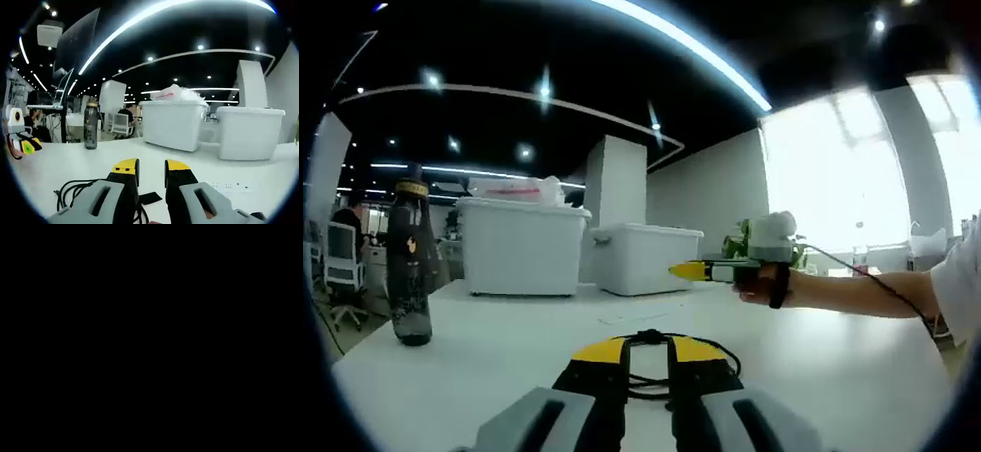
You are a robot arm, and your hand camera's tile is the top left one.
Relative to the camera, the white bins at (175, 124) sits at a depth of 51.9 centimeters.
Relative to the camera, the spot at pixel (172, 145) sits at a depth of 53.3 centimeters.
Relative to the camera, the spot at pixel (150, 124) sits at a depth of 62.4 centimeters.
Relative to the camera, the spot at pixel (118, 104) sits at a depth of 481.8 centimeters.
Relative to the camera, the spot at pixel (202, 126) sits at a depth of 53.2 centimeters.
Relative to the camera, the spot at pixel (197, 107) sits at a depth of 45.0 centimeters.
